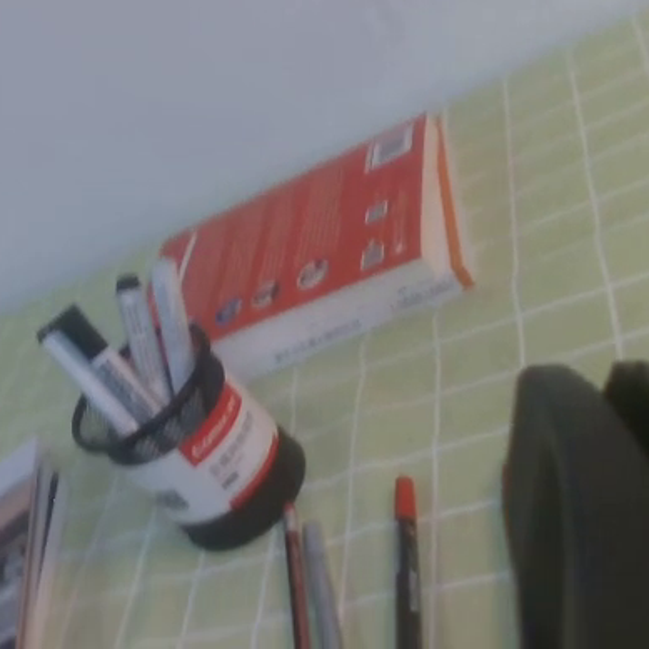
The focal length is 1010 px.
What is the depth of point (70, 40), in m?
0.811
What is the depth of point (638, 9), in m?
0.699
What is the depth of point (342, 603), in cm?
47.2
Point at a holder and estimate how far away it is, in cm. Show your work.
Position in the image: (212, 457)
Edge pixels: (144, 489), (251, 398)
Size in pixels = √((251 - 144)² + (489 - 398)²) = 140 px
Actual size ≈ 7.4 cm
Depth = focal length × actual size / size in pixels = 1010 × 7.4 / 140 = 53.4 cm
